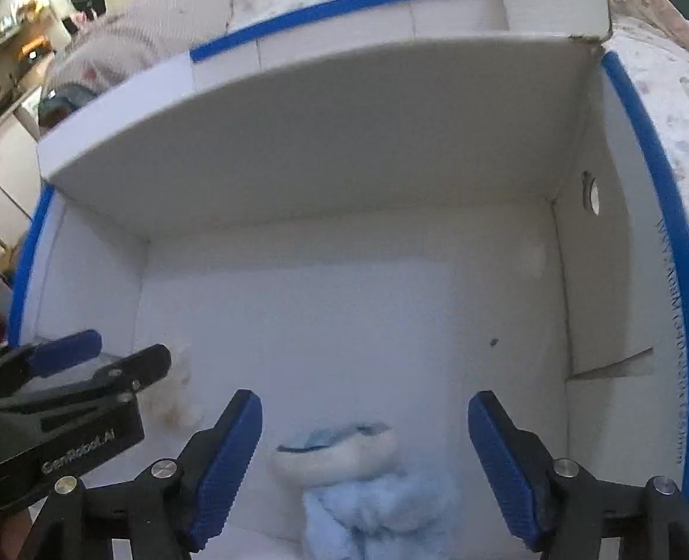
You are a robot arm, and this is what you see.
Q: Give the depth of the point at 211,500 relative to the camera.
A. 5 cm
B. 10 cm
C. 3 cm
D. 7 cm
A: D.
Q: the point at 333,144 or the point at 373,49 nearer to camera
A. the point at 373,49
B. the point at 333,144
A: A.
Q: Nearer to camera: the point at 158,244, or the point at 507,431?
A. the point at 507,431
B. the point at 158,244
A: A.
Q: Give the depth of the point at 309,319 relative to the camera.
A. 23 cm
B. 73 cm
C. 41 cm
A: A.
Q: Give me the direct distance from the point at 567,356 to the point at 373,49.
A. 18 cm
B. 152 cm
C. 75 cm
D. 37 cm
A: A.
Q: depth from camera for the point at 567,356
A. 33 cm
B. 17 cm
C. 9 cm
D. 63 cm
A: B.
